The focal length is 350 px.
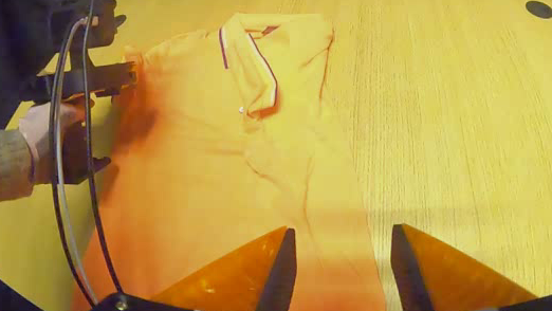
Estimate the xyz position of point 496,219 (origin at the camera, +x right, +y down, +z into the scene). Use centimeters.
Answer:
(19.9, 7.9, 26.6)

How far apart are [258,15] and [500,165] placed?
0.426 meters

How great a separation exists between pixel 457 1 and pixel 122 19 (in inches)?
26.15

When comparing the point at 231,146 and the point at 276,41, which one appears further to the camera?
the point at 276,41

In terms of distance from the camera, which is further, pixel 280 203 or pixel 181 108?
pixel 181 108

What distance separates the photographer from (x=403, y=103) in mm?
361

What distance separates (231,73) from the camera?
17.36 inches

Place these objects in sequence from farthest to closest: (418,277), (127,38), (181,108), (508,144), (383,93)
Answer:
(127,38)
(181,108)
(383,93)
(508,144)
(418,277)

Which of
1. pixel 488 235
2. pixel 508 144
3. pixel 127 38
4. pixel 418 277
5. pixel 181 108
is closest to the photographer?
pixel 418 277

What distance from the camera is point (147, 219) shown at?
34.5 centimetres

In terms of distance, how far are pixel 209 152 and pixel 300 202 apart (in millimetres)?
122

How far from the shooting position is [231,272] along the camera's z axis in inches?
4.79

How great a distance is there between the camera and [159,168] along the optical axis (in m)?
0.377

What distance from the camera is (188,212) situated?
0.341 m

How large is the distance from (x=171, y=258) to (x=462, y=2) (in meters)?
0.578

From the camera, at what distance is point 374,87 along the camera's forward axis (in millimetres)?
383

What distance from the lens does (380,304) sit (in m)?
0.258

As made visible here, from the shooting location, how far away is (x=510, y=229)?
25.6 cm

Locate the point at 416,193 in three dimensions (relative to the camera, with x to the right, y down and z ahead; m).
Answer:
(0.131, 0.045, 0.304)

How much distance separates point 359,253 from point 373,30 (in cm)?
34.9

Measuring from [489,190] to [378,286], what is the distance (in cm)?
14.8

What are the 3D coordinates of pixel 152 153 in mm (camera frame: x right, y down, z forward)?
(-148, 3, 391)

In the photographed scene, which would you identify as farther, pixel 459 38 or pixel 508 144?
pixel 459 38
